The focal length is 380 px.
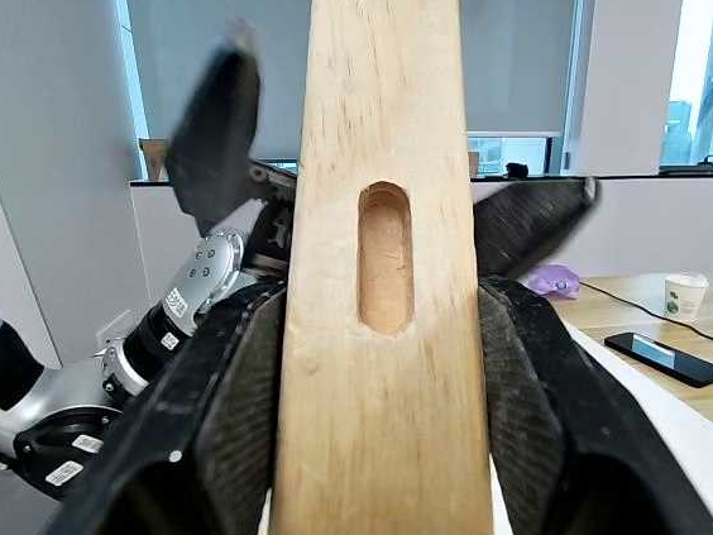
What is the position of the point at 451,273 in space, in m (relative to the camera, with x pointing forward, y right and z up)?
(0.081, 0.021, -0.001)

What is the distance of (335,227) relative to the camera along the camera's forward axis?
8.4cm

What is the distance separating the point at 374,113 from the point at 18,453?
325mm

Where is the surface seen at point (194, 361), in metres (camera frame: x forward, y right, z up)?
(0.062, -0.026, -0.015)

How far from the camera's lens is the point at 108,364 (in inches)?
10.65

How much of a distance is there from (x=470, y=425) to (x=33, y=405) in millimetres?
316

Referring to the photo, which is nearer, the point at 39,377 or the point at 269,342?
the point at 269,342

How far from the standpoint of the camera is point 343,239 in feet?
0.272

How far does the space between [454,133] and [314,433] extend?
0.074 metres

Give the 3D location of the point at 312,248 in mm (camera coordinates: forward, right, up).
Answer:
(82, -9, 4)

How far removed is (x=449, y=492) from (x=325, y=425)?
0.085 ft

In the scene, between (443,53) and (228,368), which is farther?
(443,53)

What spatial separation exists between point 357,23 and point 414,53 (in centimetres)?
1.7

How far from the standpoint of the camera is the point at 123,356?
0.264 meters

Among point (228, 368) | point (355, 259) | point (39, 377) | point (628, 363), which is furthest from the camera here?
point (628, 363)

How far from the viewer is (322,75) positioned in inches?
3.84

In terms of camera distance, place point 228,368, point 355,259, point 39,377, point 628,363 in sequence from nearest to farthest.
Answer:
point 228,368, point 355,259, point 39,377, point 628,363

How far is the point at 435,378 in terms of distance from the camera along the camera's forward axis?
74 millimetres

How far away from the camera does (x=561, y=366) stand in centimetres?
5.7

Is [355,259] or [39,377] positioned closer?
[355,259]

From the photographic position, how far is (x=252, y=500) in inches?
2.60

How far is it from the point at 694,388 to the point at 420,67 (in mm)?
720

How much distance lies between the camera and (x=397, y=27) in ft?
0.332
